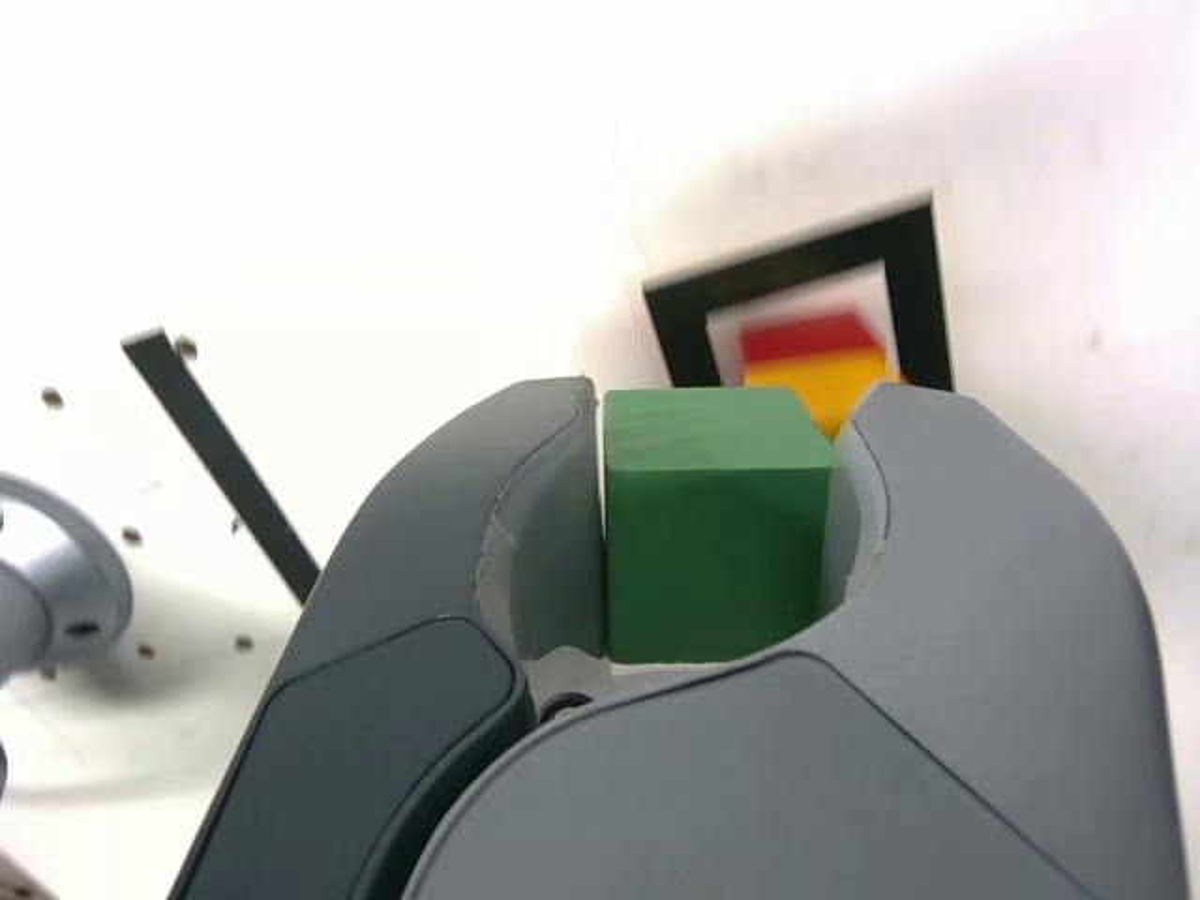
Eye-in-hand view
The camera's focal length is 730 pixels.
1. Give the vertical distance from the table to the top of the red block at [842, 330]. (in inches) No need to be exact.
About 1 in.
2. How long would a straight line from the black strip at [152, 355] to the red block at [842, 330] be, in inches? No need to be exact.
About 10 in.
